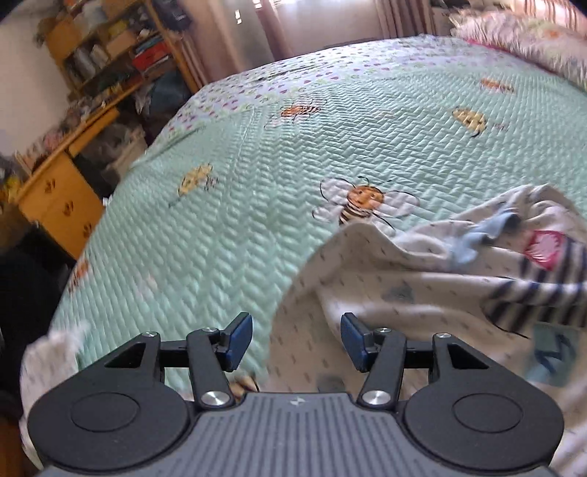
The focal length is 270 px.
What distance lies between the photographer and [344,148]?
443 mm

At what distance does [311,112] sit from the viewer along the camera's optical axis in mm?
582

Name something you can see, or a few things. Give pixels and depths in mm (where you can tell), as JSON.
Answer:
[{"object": "garment", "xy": [422, 286]}, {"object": "bed", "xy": [257, 176], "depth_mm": 458}]

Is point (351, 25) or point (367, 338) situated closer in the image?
point (367, 338)

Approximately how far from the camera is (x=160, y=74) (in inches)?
59.92

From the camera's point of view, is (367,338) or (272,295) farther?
(272,295)

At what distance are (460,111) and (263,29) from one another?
1938 mm

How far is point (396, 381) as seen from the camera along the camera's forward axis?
0.067m

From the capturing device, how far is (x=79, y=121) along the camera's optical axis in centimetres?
126.8

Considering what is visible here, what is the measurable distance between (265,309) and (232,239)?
130mm

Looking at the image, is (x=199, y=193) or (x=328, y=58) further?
(x=328, y=58)

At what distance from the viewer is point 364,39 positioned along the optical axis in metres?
1.689

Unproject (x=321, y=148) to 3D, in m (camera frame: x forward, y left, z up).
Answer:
(0.463, -0.042, 0.190)

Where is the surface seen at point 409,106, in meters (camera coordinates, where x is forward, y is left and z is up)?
(0.494, -0.241, 0.319)

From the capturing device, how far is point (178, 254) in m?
0.386

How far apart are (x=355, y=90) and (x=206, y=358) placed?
0.743 meters

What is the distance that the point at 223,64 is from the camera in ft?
5.576

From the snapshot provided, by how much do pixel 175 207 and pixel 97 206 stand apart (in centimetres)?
107.0
